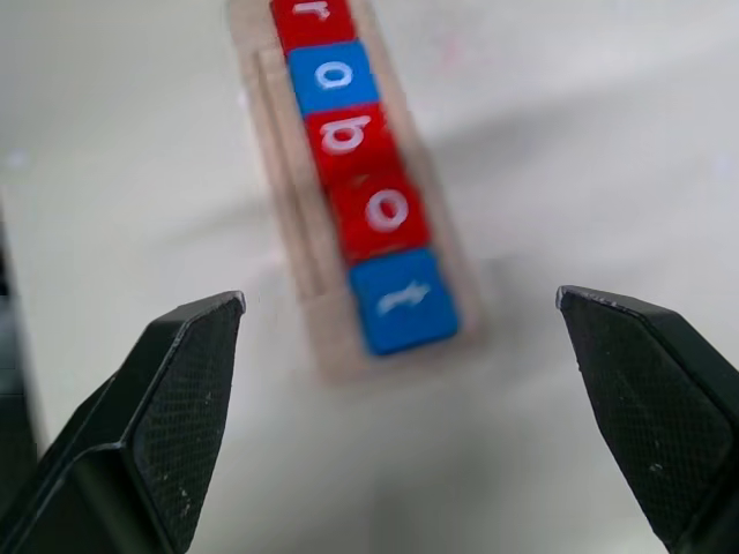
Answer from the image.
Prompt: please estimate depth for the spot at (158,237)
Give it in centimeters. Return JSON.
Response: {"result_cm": 17.3}

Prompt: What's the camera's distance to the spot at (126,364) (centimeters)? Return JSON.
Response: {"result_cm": 6.6}

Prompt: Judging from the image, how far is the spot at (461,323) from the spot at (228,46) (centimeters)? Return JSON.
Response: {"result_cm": 15.5}

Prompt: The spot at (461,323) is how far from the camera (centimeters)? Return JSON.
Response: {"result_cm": 16.4}

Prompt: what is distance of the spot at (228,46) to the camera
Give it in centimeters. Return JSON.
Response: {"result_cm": 19.9}

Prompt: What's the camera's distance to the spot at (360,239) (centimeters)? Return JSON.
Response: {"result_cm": 16.9}

